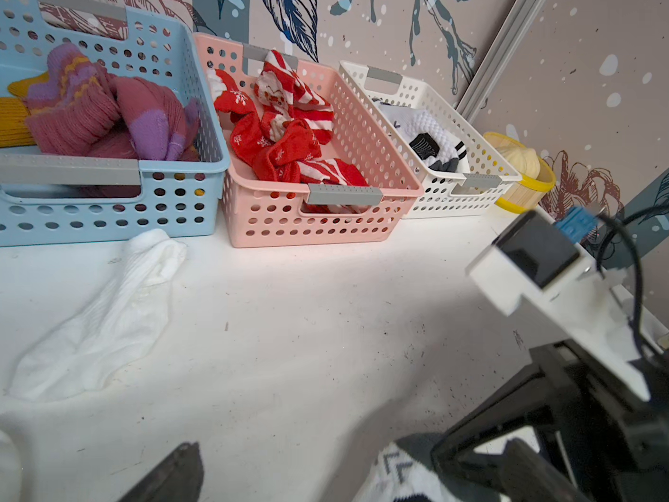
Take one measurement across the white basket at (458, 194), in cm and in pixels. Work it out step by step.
Actual size ≈ 28.6 cm
Opposite edges: (349, 85), (480, 214)
Apparent size = √((480 - 349)² + (214 - 85)²) = 184 px
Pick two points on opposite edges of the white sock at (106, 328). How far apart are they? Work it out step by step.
Actual size ≈ 5.3 cm
Opposite edges: (84, 308), (139, 357)
Apparent size = √((139 - 84)² + (357 - 308)²) = 74 px
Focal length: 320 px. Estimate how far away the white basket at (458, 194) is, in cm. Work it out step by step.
Depth = focal length × actual size / apparent size = 320 × 28.6 / 184 = 49.7 cm
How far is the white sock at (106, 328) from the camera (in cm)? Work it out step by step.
Depth = focal length × actual size / apparent size = 320 × 5.3 / 74 = 22.9 cm
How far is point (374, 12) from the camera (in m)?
0.610
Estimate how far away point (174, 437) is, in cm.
20.8
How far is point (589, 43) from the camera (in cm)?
62.7
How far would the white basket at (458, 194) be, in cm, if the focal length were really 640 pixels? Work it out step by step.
Depth = focal length × actual size / apparent size = 640 × 28.6 / 184 = 99.5 cm
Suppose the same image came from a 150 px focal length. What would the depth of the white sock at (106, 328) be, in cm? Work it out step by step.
Depth = focal length × actual size / apparent size = 150 × 5.3 / 74 = 10.7 cm
